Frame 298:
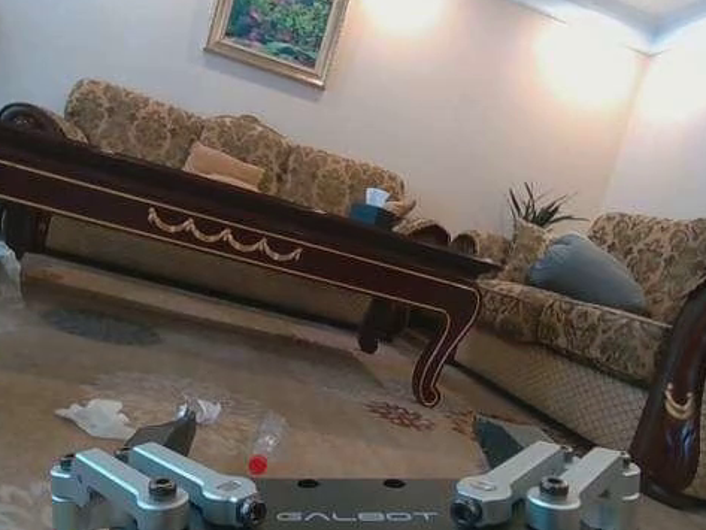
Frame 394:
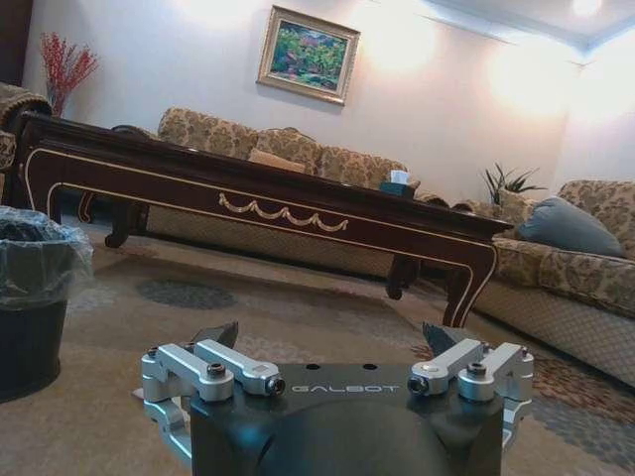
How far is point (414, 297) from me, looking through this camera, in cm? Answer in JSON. {"answer_cm": 241}
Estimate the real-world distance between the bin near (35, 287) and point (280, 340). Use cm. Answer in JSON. {"answer_cm": 68}
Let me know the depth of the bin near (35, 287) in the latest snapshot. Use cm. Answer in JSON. {"answer_cm": 61}
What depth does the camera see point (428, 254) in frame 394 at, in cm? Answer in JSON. {"answer_cm": 145}
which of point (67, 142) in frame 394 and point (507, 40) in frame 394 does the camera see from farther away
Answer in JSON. {"answer": "point (507, 40) in frame 394"}
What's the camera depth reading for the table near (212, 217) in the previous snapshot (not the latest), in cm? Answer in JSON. {"answer_cm": 167}
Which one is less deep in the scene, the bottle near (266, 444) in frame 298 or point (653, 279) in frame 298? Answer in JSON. {"answer": "bottle near (266, 444) in frame 298"}
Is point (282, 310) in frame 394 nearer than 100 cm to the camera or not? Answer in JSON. {"answer": false}
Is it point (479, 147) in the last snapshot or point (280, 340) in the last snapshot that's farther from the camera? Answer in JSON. {"answer": "point (479, 147) in the last snapshot"}
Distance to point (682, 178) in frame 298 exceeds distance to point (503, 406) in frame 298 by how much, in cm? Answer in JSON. {"answer_cm": 153}
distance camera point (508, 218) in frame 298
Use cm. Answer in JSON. {"answer_cm": 424}
